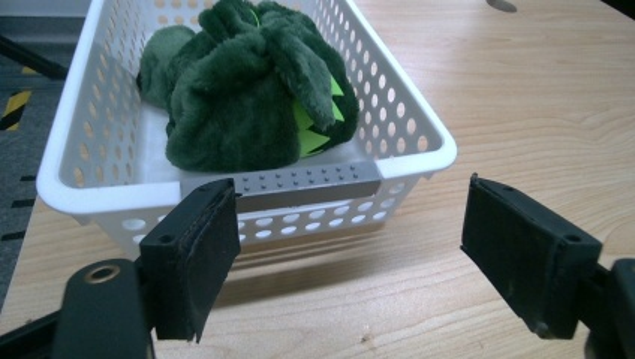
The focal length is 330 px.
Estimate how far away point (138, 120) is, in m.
0.227
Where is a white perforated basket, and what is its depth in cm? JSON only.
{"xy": [367, 174], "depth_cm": 13.8}
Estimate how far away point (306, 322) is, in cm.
17.0
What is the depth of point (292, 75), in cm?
15.8
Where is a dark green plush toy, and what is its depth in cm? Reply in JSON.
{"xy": [247, 84], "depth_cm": 17.5}
